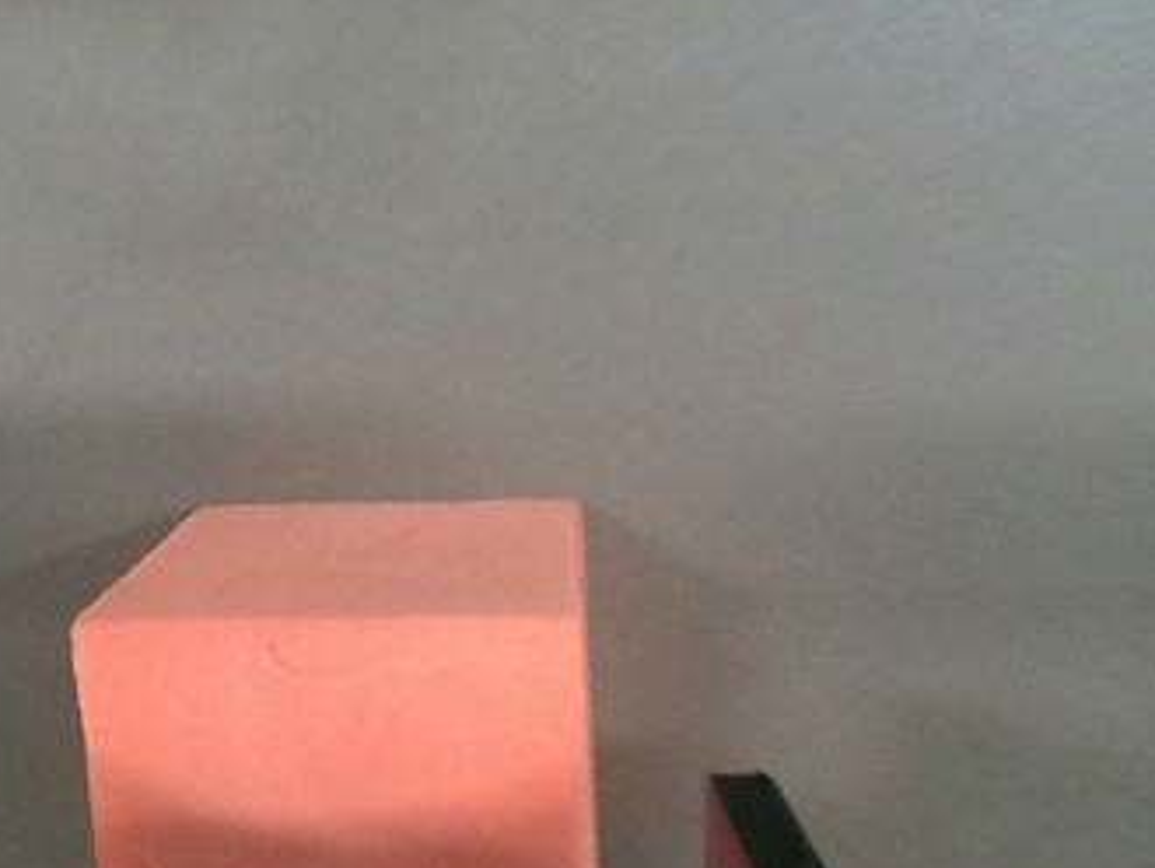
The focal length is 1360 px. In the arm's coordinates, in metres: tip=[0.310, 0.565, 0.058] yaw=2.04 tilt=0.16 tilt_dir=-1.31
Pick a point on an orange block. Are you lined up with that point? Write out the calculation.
Orange block: at (334, 698)
Going straight down, the gripper lands at: (311, 795)
Gap right in the picture ~ 0.003 m
Gap up in the picture ~ 0.013 m
Picture right, in the arm's axes = (cos(yaw), sin(yaw)) = (cos(2.04), sin(2.04)) = (-0.452, 0.892)
Picture up, in the arm's axes = (-sin(yaw), cos(yaw)) = (-0.892, -0.452)
Move = gap right * picture right + gap up * picture up = 0.003 * (-0.452, 0.892) + 0.013 * (-0.892, -0.452) = (-0.013, -0.003) m
New position = tip + move = (0.310, 0.565) + (-0.013, -0.003) = (0.297, 0.562) m
Distance to move = sqrt((-0.013)**2 + (-0.003)**2) = 0.013 m
Lined up (within 0.02 m)? 0.013 < 0.02, so yes
